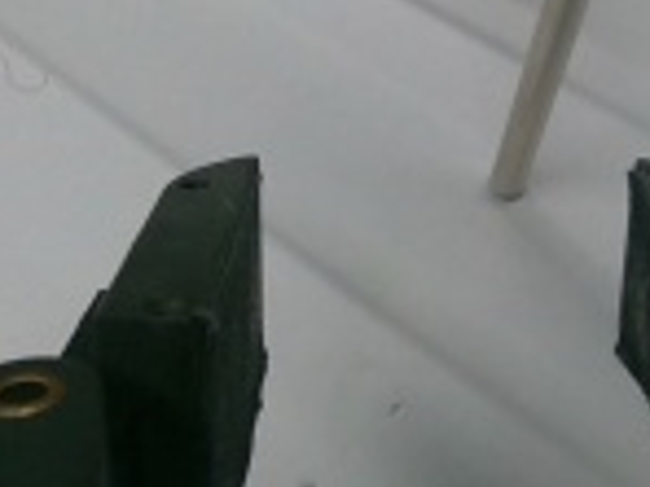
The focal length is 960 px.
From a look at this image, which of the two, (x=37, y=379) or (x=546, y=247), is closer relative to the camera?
(x=37, y=379)

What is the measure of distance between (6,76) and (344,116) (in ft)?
0.228

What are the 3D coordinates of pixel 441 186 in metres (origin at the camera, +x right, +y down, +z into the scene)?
(0.020, -0.010, 0.162)

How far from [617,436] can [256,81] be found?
90mm

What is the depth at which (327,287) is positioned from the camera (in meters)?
0.156

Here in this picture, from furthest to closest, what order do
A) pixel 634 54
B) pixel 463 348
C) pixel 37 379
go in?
pixel 634 54 → pixel 463 348 → pixel 37 379

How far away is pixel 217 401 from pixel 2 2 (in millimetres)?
152

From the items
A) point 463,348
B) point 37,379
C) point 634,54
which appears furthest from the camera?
point 634,54

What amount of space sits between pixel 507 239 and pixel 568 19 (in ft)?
0.132

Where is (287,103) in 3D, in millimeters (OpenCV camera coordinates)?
(-7, -26, 176)

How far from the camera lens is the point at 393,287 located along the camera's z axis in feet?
0.508

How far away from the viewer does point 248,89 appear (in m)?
0.179

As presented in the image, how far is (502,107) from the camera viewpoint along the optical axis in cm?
16.8

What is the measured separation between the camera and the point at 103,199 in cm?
17.1

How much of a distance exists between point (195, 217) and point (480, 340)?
7.1cm

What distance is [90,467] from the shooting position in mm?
63

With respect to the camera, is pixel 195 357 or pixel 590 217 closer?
pixel 195 357

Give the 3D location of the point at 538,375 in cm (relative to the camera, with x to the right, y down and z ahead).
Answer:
(3.2, 2.0, 14.4)

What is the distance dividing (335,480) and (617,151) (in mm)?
72

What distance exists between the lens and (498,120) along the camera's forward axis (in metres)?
0.167

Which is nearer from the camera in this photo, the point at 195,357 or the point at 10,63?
the point at 195,357

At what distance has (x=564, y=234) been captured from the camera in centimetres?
15.4

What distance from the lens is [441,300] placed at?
0.152 meters
